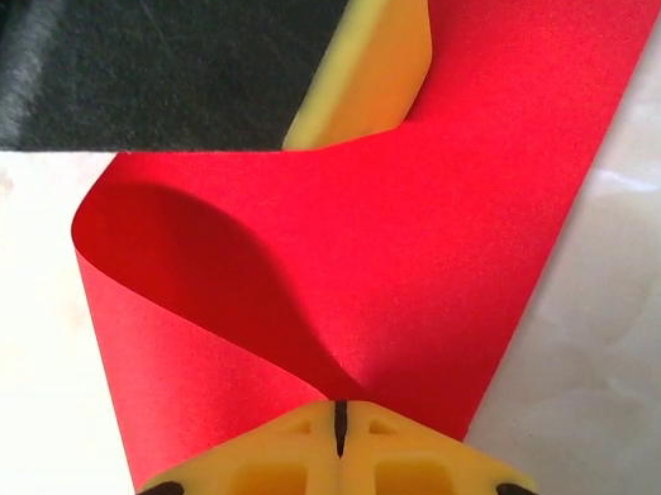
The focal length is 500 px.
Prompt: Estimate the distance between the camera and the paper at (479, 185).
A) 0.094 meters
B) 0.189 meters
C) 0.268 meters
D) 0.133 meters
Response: A) 0.094 meters

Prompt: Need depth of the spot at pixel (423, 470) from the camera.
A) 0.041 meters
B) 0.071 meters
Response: B) 0.071 meters

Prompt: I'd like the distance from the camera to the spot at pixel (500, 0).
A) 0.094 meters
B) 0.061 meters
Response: A) 0.094 meters

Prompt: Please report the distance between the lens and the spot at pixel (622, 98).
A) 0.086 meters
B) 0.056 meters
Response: A) 0.086 meters

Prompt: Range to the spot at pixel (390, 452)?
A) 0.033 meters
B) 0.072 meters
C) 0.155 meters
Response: B) 0.072 meters

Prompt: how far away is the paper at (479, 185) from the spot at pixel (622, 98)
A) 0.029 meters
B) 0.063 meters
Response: A) 0.029 meters

